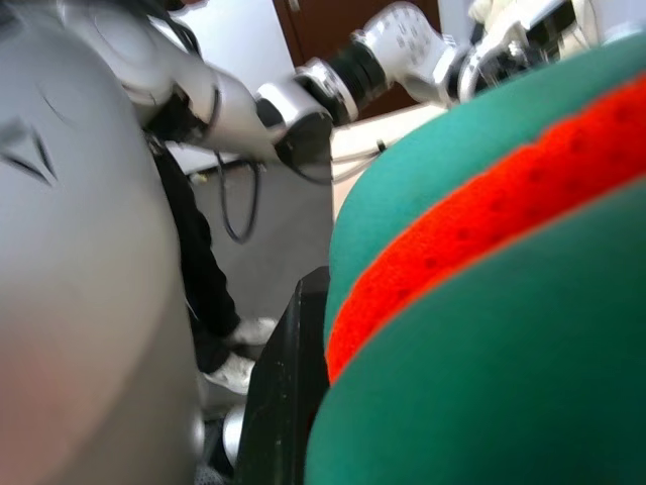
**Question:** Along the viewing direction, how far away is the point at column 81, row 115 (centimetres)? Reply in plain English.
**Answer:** Close to 18.2 cm.

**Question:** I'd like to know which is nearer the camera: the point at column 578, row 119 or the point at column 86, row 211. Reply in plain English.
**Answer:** The point at column 578, row 119 is the nearer one.

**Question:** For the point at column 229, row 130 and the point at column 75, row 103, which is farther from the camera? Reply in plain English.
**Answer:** The point at column 229, row 130 lies farther out.

